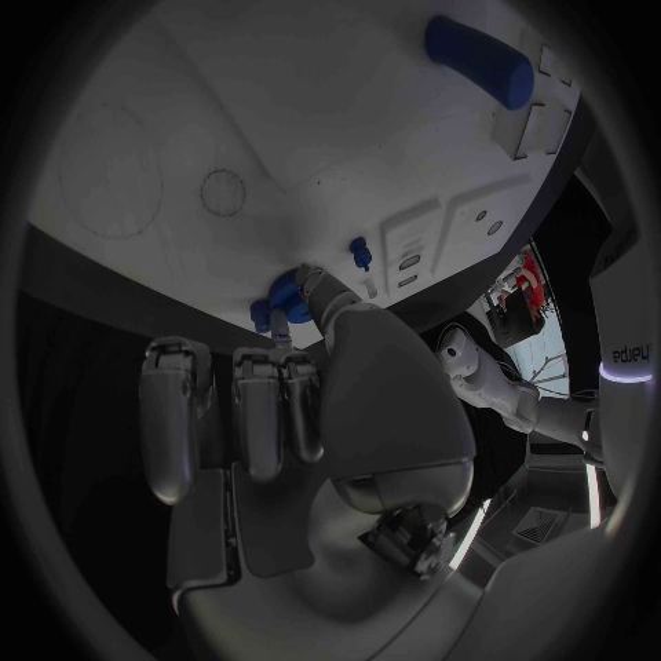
**Question:** Checking: how far is the spot at (419, 192) from my camera right now? Answer in cm.
**Answer:** Approximately 10.9 centimeters

**Question:** Checking: how far is the small blue peg at (360, 251) from my camera right now? Answer in cm.
**Answer:** Approximately 13.6 centimeters

**Question:** Checking: how far is the spot at (317, 168) from my camera right now? Answer in cm.
**Answer:** Approximately 7.0 centimeters

